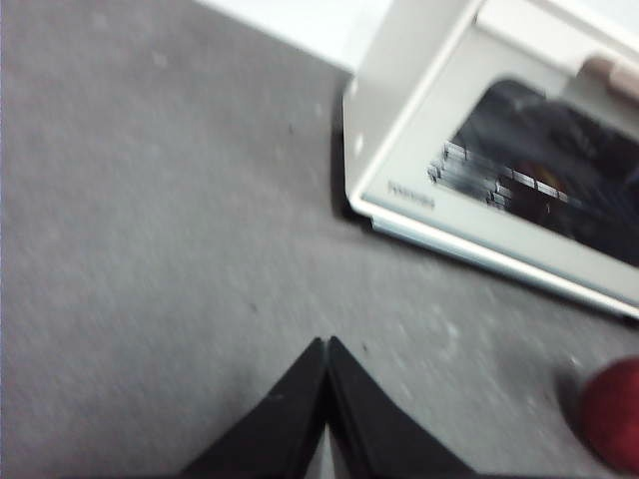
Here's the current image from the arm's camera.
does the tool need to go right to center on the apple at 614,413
Yes.
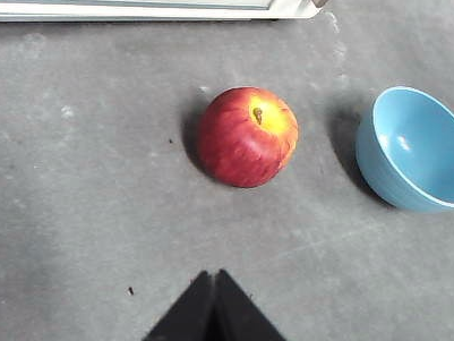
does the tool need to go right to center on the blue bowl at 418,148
Yes.
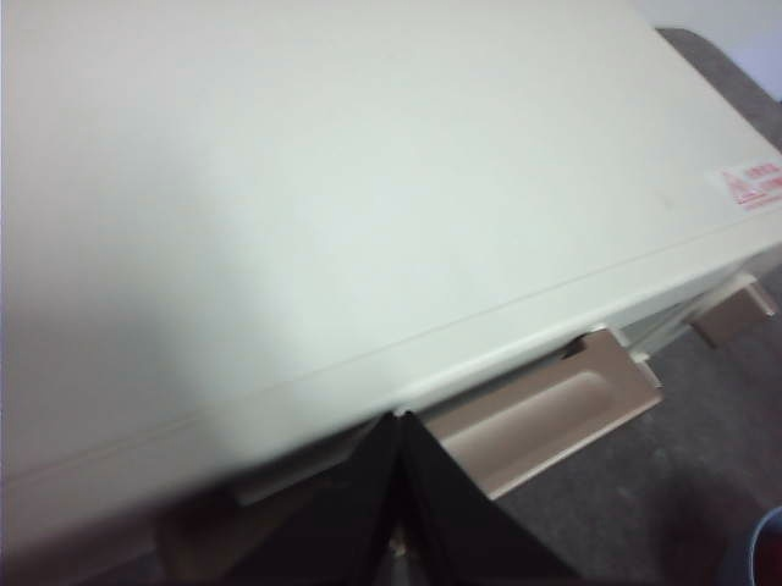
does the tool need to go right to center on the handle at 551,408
Yes.
